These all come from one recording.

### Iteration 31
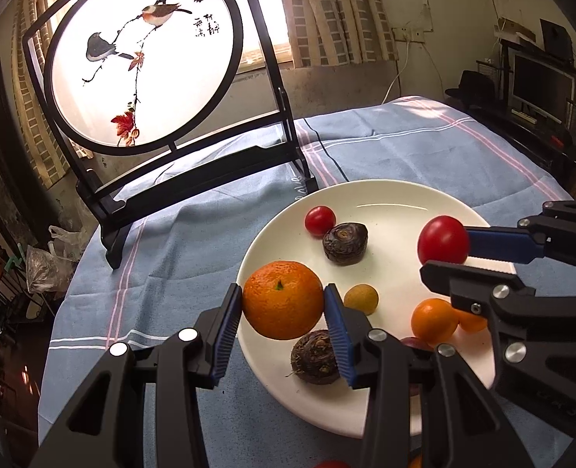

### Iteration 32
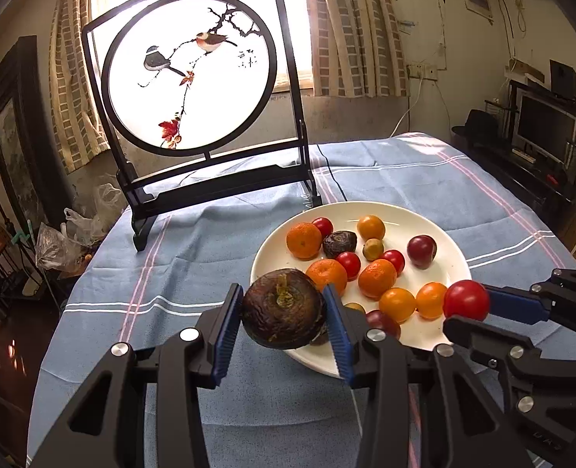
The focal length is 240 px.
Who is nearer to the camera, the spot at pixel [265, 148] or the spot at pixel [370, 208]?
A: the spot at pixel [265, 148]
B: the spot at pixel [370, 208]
B
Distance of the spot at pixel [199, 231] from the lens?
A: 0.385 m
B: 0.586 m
A
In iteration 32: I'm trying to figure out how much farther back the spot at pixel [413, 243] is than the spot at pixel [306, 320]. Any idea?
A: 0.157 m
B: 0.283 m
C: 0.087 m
A
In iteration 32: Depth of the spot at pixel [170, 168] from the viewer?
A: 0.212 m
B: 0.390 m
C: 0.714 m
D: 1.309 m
B
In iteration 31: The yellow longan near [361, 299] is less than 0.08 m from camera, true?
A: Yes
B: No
B
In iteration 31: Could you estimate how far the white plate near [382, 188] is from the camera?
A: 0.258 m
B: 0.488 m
A
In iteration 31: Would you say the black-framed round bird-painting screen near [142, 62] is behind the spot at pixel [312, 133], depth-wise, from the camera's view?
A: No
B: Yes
A
